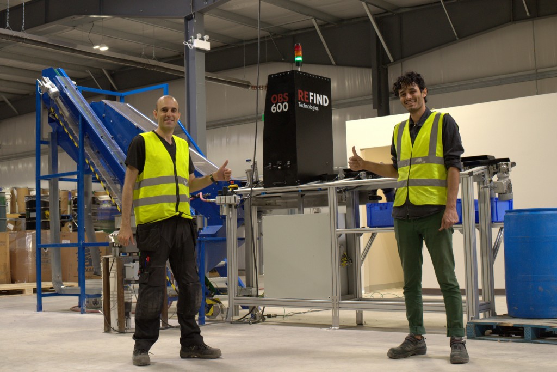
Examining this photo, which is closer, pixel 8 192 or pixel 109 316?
pixel 109 316

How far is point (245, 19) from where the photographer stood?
50.0 feet

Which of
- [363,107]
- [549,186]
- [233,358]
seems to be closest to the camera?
[233,358]

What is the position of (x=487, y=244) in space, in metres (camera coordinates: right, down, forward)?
(1.70, 0.48, 5.28)

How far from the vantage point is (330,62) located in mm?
15641

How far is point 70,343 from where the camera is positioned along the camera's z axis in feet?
16.7

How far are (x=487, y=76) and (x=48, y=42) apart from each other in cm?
881

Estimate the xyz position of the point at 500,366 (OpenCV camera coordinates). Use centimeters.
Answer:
(130, 105, 378)

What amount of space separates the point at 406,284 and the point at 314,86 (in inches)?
102

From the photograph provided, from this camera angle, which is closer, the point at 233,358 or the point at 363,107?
the point at 233,358

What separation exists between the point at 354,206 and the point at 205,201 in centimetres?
165

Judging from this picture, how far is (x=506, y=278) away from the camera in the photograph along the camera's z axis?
5094 mm

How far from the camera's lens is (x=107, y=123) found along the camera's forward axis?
785cm

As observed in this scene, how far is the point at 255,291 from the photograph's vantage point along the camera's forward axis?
630 centimetres

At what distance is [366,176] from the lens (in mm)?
5719

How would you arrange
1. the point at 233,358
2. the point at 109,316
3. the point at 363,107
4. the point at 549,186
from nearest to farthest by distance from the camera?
the point at 233,358, the point at 109,316, the point at 549,186, the point at 363,107

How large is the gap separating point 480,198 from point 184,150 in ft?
8.25

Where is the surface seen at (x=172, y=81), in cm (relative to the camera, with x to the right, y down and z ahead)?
(-309, -304, 1891)

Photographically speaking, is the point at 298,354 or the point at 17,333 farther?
the point at 17,333

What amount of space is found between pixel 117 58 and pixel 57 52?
422cm

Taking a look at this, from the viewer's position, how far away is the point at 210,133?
18.5m

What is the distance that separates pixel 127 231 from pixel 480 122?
6.32m

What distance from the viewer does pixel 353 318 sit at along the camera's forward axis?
658cm
